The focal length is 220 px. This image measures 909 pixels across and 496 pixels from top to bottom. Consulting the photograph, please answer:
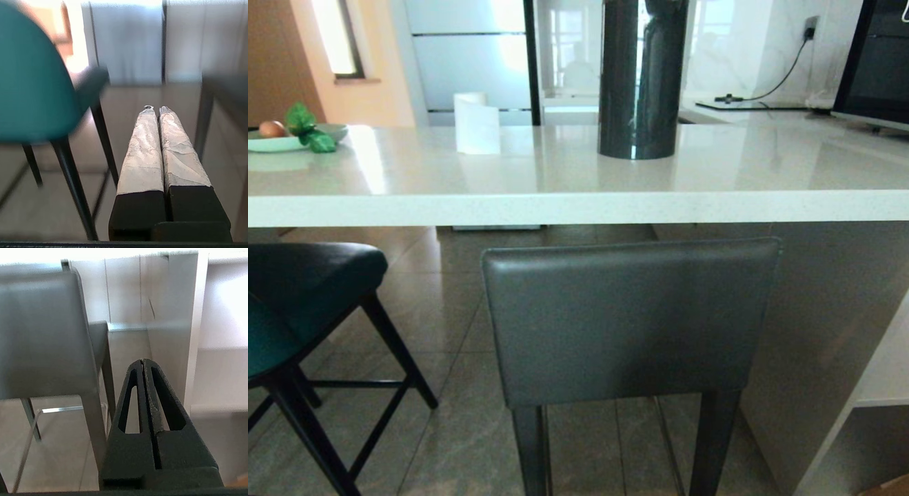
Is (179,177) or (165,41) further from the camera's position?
(165,41)

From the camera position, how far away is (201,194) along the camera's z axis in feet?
0.251

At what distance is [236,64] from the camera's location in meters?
2.109

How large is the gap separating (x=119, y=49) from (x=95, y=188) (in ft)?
4.653

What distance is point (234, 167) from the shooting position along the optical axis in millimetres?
1138

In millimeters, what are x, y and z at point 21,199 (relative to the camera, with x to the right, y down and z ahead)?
(-479, 356, 1076)

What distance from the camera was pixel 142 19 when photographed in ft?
6.355

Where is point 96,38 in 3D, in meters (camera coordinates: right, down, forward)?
(-0.248, -0.782, 2.075)

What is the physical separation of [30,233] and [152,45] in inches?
68.44

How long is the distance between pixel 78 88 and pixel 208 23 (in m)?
1.866

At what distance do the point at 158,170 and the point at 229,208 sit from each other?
1.020 metres

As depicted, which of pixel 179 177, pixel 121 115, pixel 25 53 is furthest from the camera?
pixel 121 115

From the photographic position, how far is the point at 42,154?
4.469 ft

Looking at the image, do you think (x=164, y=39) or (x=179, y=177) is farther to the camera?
(x=164, y=39)

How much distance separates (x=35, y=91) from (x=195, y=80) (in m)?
2.039

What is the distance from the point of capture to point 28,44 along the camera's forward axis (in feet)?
1.235

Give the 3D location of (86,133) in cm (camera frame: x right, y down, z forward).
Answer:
(-24.9, 6.6, 152.9)

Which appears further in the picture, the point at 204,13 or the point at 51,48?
the point at 204,13

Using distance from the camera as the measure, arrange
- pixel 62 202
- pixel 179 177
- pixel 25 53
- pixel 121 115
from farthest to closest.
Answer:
pixel 121 115 → pixel 62 202 → pixel 25 53 → pixel 179 177

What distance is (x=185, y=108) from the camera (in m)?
1.735

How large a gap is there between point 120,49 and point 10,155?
1.411 m

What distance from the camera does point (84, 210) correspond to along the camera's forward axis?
65.7cm

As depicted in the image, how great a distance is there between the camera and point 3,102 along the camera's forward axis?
0.444 m
